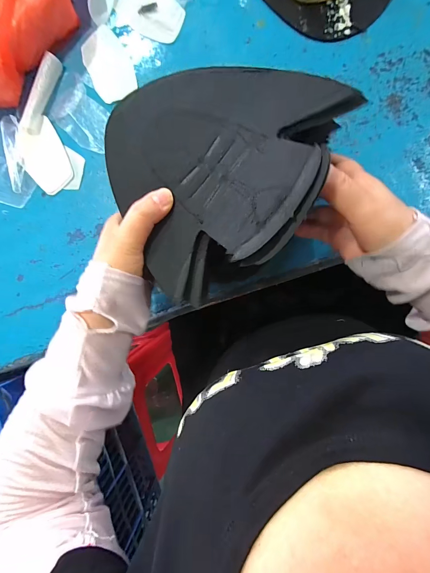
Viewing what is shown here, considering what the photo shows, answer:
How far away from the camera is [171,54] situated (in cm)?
34.3

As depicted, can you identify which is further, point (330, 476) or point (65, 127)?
point (65, 127)

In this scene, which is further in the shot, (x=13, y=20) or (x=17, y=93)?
(x=17, y=93)

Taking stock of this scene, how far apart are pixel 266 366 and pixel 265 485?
8.4 cm

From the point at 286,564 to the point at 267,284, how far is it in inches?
9.77

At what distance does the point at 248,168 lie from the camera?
8.67 inches

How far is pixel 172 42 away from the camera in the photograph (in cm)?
34.3

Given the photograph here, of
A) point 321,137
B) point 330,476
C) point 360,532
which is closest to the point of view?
point 360,532

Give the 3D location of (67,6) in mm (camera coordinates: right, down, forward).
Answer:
(-168, -320, 327)

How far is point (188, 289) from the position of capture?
0.241 metres

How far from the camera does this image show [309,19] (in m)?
0.323

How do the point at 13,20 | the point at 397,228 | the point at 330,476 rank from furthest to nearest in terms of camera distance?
1. the point at 13,20
2. the point at 397,228
3. the point at 330,476

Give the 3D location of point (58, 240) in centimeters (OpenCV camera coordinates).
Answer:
(-20.2, -5.9, 36.9)

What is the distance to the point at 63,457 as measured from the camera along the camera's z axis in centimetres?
23.4

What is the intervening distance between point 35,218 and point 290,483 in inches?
15.82

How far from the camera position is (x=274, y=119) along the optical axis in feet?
0.722

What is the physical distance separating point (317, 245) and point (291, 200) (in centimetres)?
15.2

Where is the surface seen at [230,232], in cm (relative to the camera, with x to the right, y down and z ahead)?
(1.2, -4.1, 21.5)

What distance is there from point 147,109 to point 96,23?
218 millimetres

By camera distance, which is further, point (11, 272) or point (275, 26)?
point (11, 272)

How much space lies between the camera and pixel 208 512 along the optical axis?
0.534 feet

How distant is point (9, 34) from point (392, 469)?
20.56 inches

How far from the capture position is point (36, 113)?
0.358 meters
